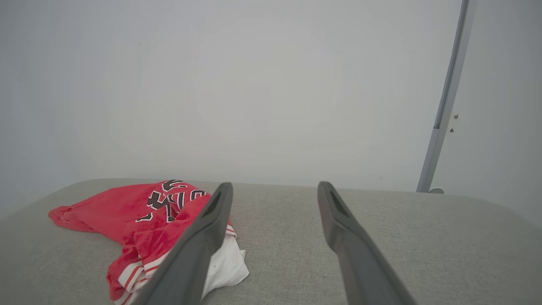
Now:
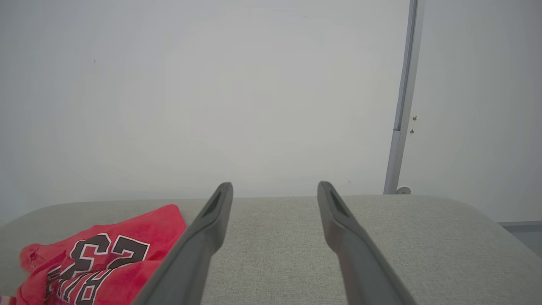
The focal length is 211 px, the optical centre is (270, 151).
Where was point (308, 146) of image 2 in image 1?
[341, 138]
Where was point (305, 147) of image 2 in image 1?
[338, 138]
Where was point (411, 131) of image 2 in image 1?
[451, 130]
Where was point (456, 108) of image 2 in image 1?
[502, 108]
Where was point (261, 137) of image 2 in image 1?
[294, 126]
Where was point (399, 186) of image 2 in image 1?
[432, 184]
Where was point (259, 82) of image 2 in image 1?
[297, 70]
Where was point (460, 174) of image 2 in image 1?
[499, 179]
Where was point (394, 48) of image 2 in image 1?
[442, 40]
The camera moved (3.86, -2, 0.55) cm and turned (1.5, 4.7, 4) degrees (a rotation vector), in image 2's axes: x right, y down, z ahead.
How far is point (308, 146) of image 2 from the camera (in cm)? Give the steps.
Same point in image 1: (341, 138)
Lens distortion: small
With the camera's turn undone = (341, 138) rotated by (-1.5, -4.7, -4) degrees = (321, 140)
Disparity in x = 321 - 308 = 13 px
Pixels from centre = 321 - 270 = 51 px
Depth = (focal length · move right - pixels from centre · move ahead) / disparity = (211 · 3.86 - 51 · 0.55) / 13 = (814.46 - 28.05) / 13 = 786.41 / 13 = 60.5 cm
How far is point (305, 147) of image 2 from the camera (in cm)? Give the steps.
Same point in image 1: (338, 138)
Lens distortion: small
With the camera's turn undone = (338, 138) rotated by (-1.5, -4.7, -4) degrees = (318, 140)
Disparity in x = 318 - 305 = 13 px
Pixels from centre = 318 - 270 = 48 px
Depth = (focal length · move right - pixels from centre · move ahead) / disparity = (211 · 3.86 - 48 · 0.55) / 13 = (814.46 - 26.4) / 13 = 788.06 / 13 = 60.6 cm
